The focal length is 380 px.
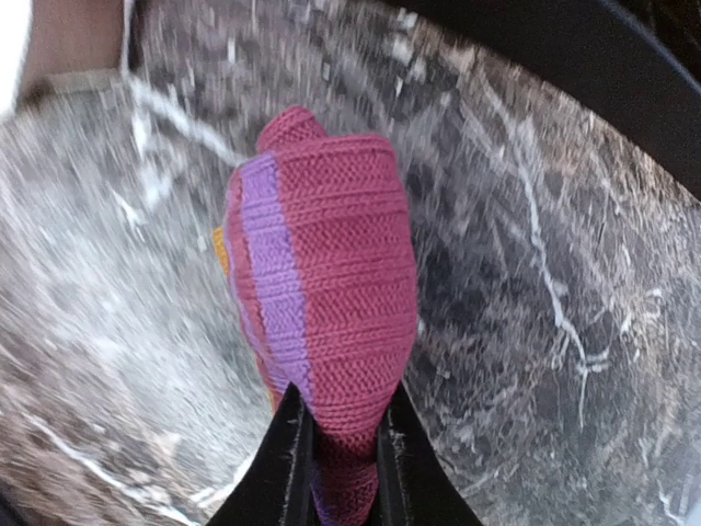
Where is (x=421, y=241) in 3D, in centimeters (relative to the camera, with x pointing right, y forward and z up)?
(3.8, 17.1, 1.0)

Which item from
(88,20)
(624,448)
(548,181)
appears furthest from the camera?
(624,448)

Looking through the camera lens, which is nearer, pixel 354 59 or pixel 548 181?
pixel 354 59

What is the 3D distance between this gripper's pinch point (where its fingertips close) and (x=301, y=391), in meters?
0.01

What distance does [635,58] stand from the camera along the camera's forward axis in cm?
12.5

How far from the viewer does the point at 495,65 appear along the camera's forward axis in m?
0.18

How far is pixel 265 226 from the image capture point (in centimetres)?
6.8

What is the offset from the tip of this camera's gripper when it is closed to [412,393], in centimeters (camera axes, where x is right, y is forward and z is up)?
(3.4, 9.2, -3.3)

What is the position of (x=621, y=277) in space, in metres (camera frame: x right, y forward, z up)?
(0.184, 0.198, -0.009)

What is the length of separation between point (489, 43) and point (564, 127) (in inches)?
2.66

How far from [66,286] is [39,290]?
0.054ft

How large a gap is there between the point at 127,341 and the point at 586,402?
0.27m

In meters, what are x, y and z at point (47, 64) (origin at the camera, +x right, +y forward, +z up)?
(-0.132, 0.117, 0.090)

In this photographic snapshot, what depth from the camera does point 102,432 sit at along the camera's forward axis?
0.478 feet

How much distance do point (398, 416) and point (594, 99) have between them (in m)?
0.22

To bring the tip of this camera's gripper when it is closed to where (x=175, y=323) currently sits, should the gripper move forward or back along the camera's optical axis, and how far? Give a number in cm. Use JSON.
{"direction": "forward", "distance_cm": 7.1}

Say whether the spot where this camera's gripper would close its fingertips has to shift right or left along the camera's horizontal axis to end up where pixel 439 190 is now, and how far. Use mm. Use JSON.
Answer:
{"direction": "right", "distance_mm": 46}

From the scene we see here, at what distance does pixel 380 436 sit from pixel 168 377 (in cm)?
12.3

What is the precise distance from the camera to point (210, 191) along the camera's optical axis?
15.3cm

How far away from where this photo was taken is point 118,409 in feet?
0.48

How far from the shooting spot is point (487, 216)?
177 millimetres

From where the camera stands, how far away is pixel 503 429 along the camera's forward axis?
0.18 metres

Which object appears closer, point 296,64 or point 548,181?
point 296,64

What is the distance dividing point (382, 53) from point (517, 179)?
0.10 meters

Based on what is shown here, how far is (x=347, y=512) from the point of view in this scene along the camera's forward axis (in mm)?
66

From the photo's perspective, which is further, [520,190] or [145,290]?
[520,190]

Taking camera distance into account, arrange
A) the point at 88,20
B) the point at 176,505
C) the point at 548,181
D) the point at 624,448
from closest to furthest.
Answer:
the point at 88,20 → the point at 176,505 → the point at 548,181 → the point at 624,448
